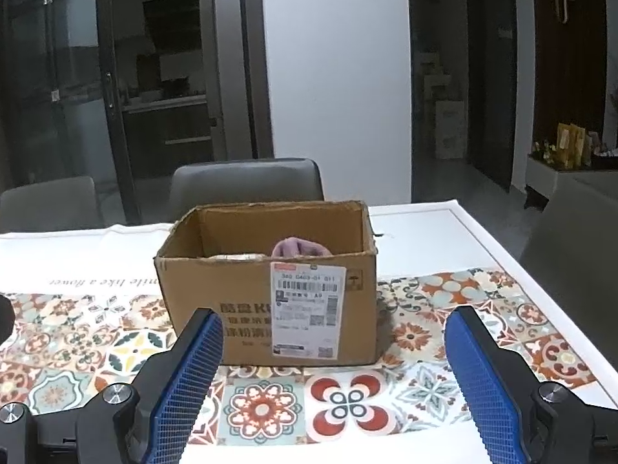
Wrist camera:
the white shipping label located at (x=307, y=293) width, estimated (cm)	7.3
camera-to-white shipping label located at (x=307, y=293) distance (cm)	39.2
depth reading for the cardboard box located at (x=195, y=279) (cm)	38.9
direct distance the white shipping label located at (x=307, y=293)–the cardboard box located at (x=195, y=279) (cm)	11.6
